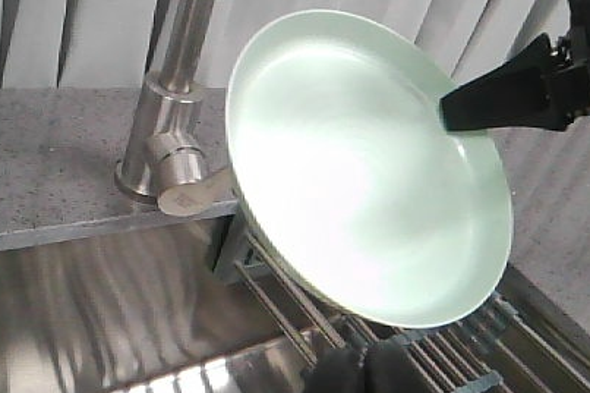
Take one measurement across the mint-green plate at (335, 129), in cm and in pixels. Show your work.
Real span ~ 17.9 cm
Endpoints: (268, 26), (459, 317)
Span in the image = sqrt((459 - 268)**2 + (317 - 26)**2) = 348 px
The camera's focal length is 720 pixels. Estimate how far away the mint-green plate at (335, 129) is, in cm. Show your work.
Distance from the camera = focal length * real span / span in the image = 720 * 17.9 / 348 = 37.0 cm
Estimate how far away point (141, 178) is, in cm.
54.3
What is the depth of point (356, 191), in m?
0.398
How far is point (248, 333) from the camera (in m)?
0.709
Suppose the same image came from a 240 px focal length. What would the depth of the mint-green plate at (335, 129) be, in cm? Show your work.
Distance from the camera = focal length * real span / span in the image = 240 * 17.9 / 348 = 12.3 cm
